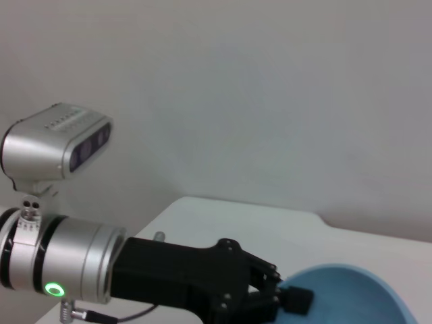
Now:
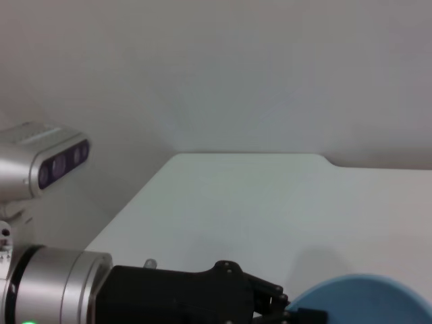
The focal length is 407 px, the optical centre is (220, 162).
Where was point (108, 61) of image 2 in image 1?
[132, 106]
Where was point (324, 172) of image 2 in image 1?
[318, 230]
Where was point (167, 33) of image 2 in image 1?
[190, 91]
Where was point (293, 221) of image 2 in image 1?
[286, 272]
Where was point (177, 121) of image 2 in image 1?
[188, 166]
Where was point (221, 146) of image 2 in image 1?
[226, 193]
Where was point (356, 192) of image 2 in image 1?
[346, 251]
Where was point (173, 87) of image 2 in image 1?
[189, 136]
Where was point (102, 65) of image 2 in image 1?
[127, 110]
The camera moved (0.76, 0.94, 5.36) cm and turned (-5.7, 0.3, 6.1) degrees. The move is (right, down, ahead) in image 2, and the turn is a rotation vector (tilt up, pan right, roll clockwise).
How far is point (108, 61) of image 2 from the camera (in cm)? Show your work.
Same point in image 1: (132, 106)
Lens distortion: small
Without the rotation = (132, 106) rotated by (5.7, -0.3, -6.1) degrees = (120, 74)
Disparity in y = 74 − 61 = 13 px
Pixels from centre = 74 − 162 = -88 px
Depth = (focal length × move down − pixels from centre × move ahead) / disparity = (407 × 0.94 − (-88) × 5.36) / 13 = (382.58 − (-471.68)) / 13 = 854.26 / 13 = 65.7 cm
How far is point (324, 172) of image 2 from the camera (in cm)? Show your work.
Same point in image 1: (318, 230)
Lens distortion: small
Without the rotation = (318, 230) rotated by (5.7, -0.3, -6.1) degrees = (319, 178)
Disparity in y = 178 − 172 = 6 px, too small to triangulate
Estimated depth ≈ 54.3 cm
